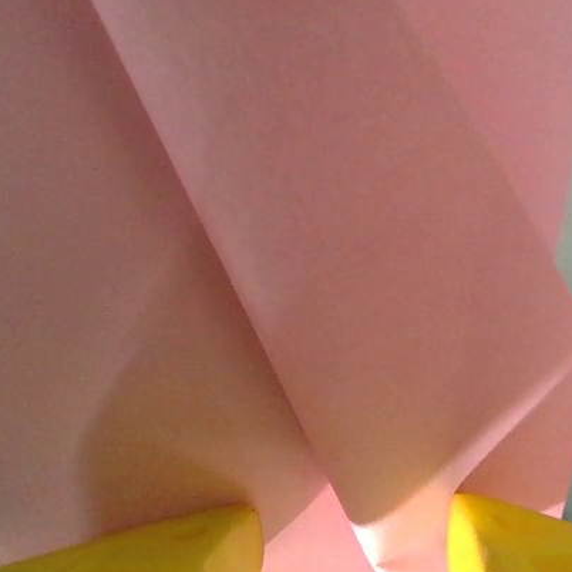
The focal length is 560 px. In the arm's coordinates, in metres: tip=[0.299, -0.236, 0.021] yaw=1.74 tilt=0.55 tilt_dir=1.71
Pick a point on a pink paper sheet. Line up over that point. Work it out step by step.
Pink paper sheet: at (106, 362)
Where the gripper would land: (338, 523)
Error right in the picture ≈ -0.029 m
Error up in the picture ≈ 0.038 m
Picture right, in the arm's axes = (cos(yaw), sin(yaw)) = (cos(1.74), sin(1.74)) = (-0.168, 0.986)
Picture up, in the arm's axes = (-sin(yaw), cos(yaw)) = (-0.986, -0.168)
Move = error right × picture right + error up × picture up = -0.029 × (-0.168, 0.986) + 0.038 × (-0.986, -0.168) = (-0.033, -0.035) m
Goal = tip + move = (0.299, -0.236) + (-0.033, -0.035) = (0.266, -0.271) m
Length of the move = √((-0.033)² + (-0.035)²) = 0.048 m
Lined up to begin with (within 0.02 m)? 0.048 ≥ 0.02, so no
